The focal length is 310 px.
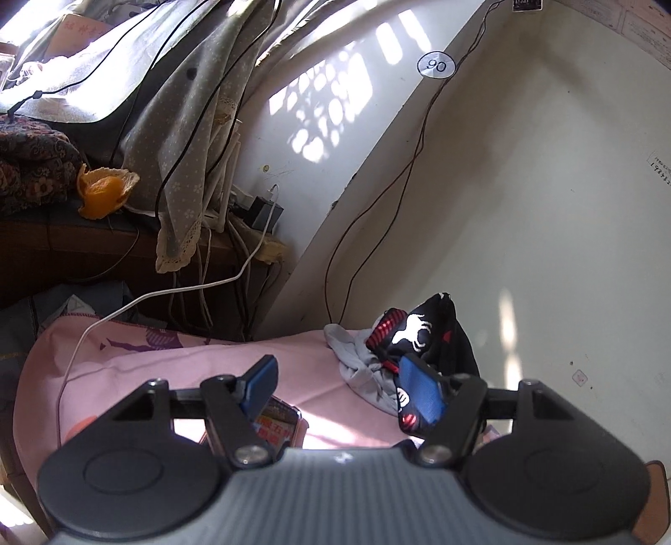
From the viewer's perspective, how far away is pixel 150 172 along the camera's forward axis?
33.1 cm

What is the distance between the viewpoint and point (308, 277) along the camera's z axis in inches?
24.91

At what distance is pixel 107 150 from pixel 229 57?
221 millimetres

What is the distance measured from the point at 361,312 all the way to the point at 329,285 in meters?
0.092

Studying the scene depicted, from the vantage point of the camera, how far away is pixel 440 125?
23.25 inches

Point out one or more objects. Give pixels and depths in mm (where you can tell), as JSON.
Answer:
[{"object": "white cable", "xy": [179, 289]}, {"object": "dark wooden table", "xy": [84, 251], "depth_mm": 276}, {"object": "orange peel", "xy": [100, 192], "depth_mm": 279}, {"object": "wall", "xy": [544, 209], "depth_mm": 504}, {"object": "pink sheet", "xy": [167, 369], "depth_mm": 253}]

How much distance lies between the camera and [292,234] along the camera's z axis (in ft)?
1.924

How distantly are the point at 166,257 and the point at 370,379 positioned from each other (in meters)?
0.306

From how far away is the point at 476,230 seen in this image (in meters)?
0.570

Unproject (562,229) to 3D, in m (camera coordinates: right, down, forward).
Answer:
(0.425, -0.111, 0.490)

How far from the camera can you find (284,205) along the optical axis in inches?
23.41

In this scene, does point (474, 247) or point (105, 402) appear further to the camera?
point (474, 247)

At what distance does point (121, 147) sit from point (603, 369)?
91.2 centimetres

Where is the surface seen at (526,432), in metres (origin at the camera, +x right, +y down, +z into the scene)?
(0.045, 0.036, 0.061)

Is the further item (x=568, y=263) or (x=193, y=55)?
(x=568, y=263)

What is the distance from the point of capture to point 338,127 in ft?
1.801

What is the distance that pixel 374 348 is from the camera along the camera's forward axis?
43.3cm

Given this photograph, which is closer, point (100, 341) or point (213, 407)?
point (213, 407)
